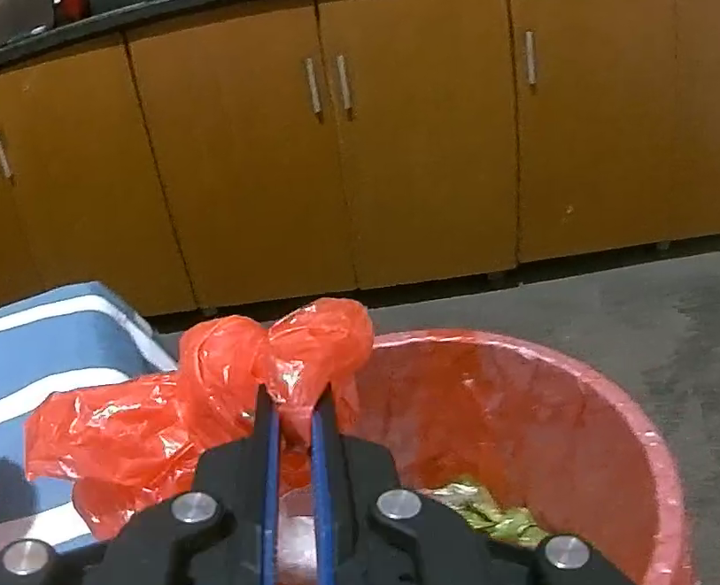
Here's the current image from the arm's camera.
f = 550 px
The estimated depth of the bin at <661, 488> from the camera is 245mm.
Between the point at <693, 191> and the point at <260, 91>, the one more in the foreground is the point at <260, 91>.
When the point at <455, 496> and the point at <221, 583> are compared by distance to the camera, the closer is the point at <221, 583>.
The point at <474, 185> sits 1127mm from the camera.
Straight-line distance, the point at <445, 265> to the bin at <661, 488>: 1004mm.
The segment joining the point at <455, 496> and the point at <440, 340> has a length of 131mm.
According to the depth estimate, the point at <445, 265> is 1235mm from the camera.
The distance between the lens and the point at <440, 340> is 378mm.
